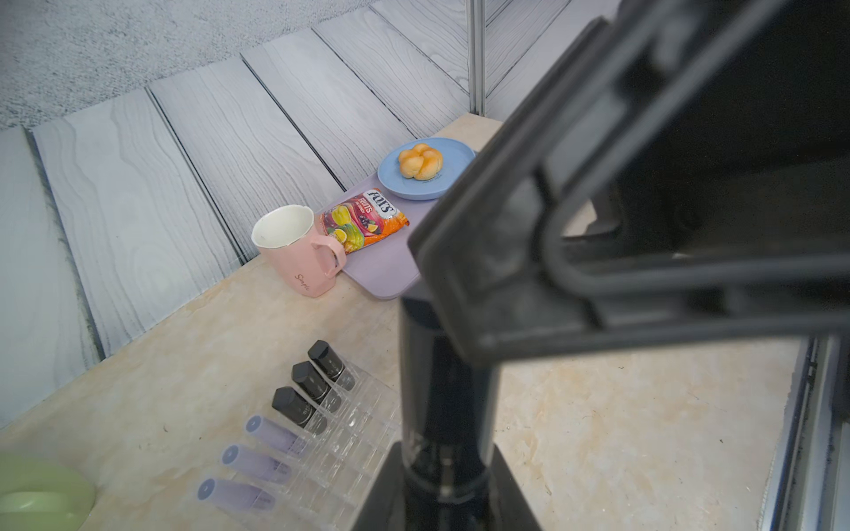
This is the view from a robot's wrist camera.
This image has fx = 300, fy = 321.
1. Relative to the camera, where is the pink mug? Axes are x right, y down, z forward; units are mm.
(-171, -32, 393)
